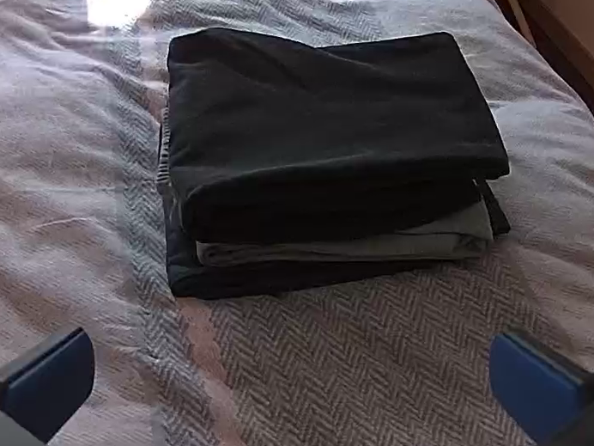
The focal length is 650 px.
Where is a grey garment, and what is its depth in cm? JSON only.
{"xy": [461, 235], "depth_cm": 61.8}
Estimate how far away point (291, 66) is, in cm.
63.9
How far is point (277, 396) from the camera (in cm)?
53.2
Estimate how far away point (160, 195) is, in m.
0.675
